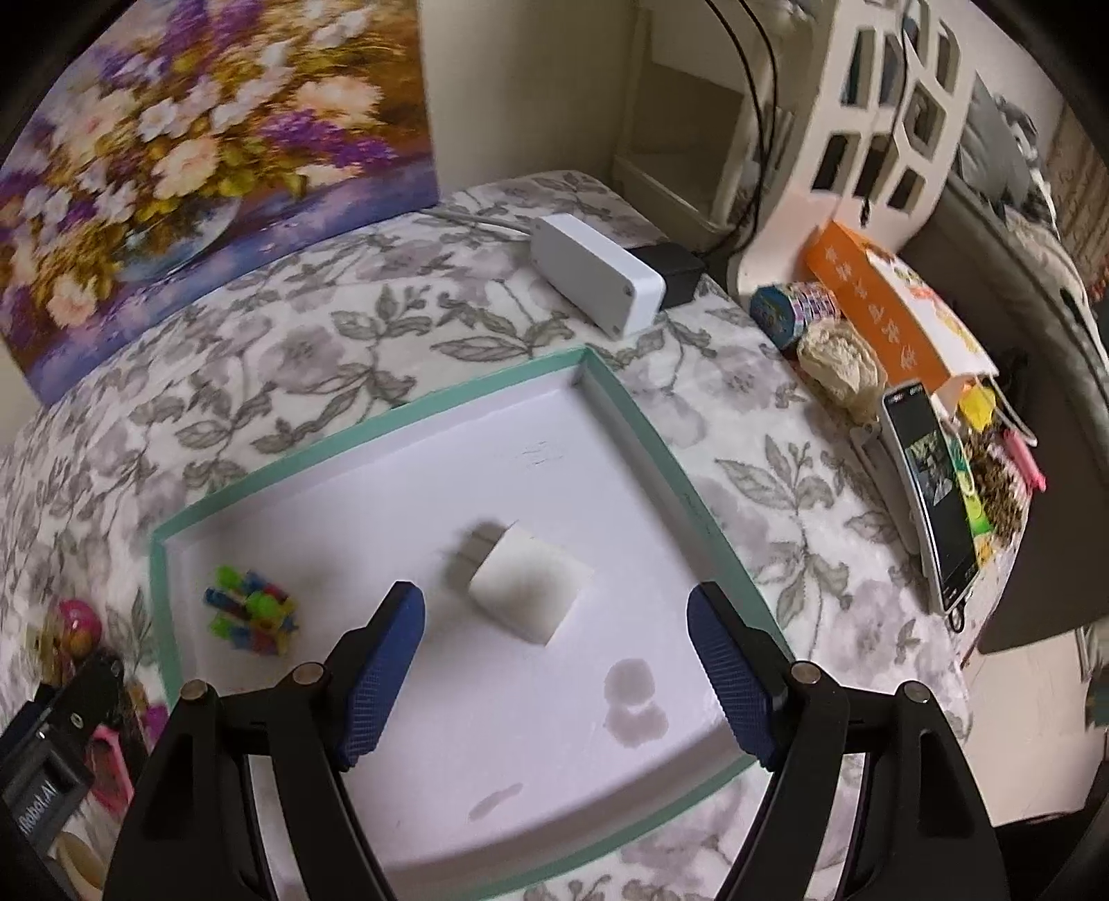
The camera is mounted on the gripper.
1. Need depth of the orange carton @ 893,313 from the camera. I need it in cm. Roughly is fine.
25 centimeters
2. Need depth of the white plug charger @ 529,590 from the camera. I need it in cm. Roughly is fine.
17 centimeters
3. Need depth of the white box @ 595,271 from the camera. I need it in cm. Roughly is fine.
26 centimeters
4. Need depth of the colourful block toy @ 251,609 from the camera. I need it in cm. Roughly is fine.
14 centimeters
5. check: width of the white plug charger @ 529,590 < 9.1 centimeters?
Yes
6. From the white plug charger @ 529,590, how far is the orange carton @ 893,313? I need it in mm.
362 millimeters
